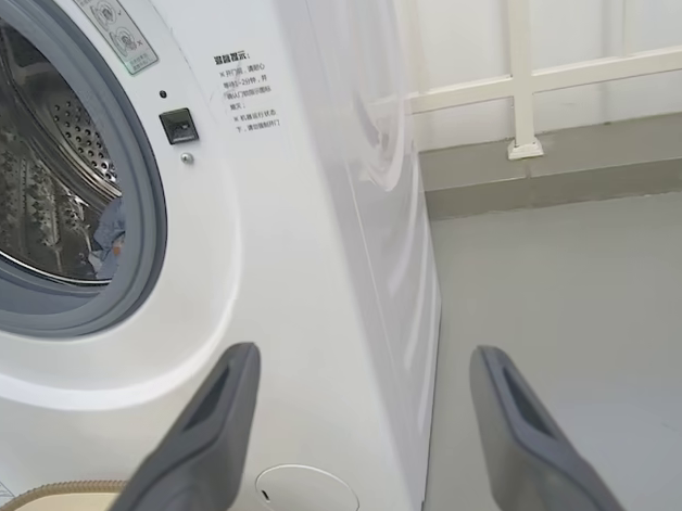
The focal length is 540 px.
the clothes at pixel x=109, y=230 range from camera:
26.3 in.
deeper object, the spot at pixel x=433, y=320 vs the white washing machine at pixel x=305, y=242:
The spot at pixel x=433, y=320.
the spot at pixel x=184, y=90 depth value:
13.4 in.
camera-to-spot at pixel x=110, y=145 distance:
14.5 in.
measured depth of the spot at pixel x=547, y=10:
39.8 in.
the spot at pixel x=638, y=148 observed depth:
41.7 in.
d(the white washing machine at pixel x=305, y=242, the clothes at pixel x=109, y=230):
16.0 in.
